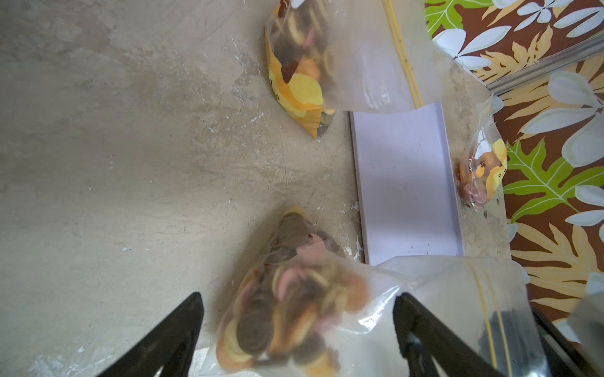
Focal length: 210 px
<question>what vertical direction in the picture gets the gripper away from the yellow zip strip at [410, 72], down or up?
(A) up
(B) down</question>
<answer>(B) down</answer>
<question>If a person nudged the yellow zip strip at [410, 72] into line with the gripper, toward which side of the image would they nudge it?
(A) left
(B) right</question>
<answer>(A) left</answer>
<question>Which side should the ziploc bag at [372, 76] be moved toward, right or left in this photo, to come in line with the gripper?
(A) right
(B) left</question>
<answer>(B) left</answer>
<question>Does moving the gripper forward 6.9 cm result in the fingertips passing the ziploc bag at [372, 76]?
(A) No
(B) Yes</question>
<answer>(A) No</answer>
